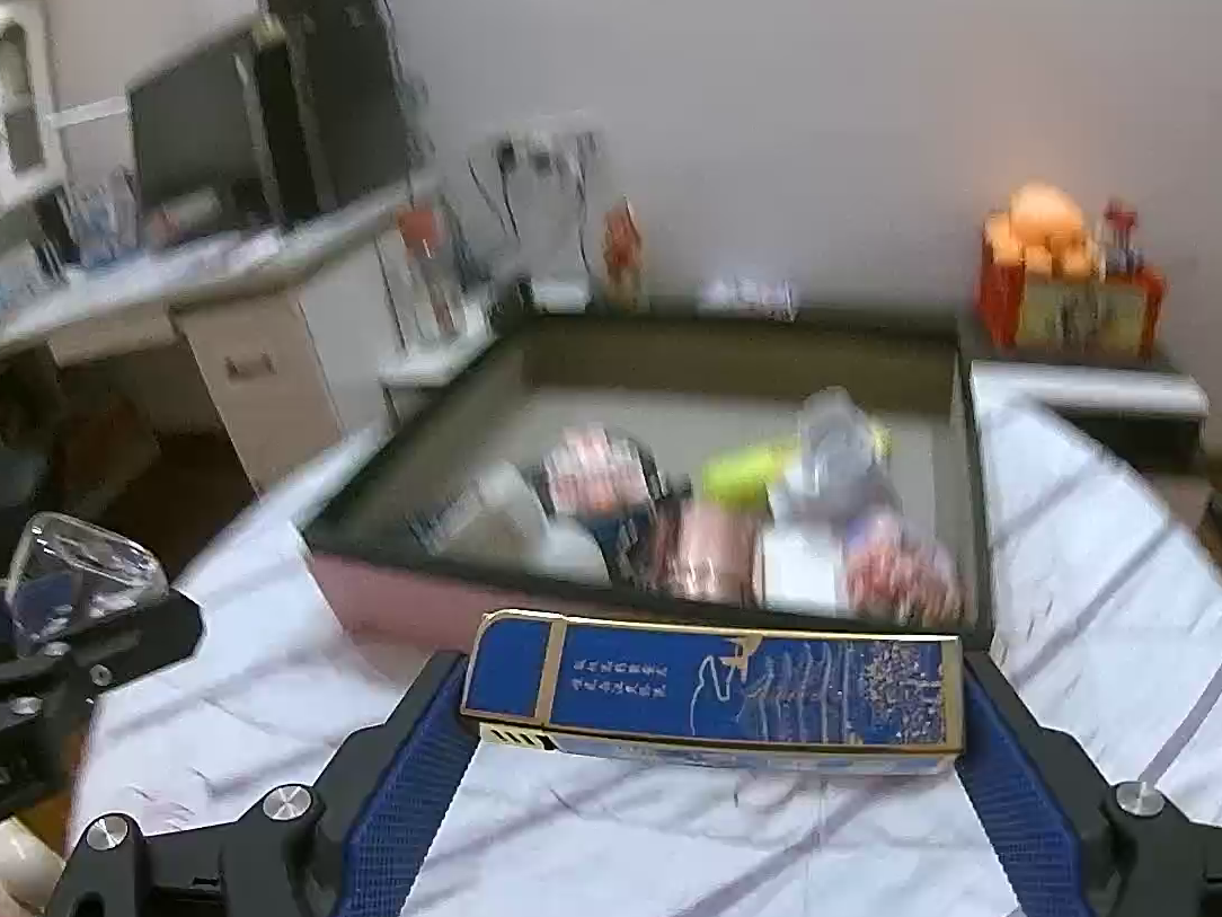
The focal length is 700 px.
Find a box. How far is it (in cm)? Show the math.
Pixel: (548, 681)
Endpoints: (709, 763), (717, 629)
Apparent size = √((717 − 709)² + (763 − 629)²) = 134 px
Actual size ≈ 2.0 cm
Depth = focal length × actual size ÷ apparent size = 700 × 2.0 ÷ 134 = 10.4 cm
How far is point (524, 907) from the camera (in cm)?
18.4
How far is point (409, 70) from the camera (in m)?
1.149
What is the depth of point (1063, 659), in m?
0.246
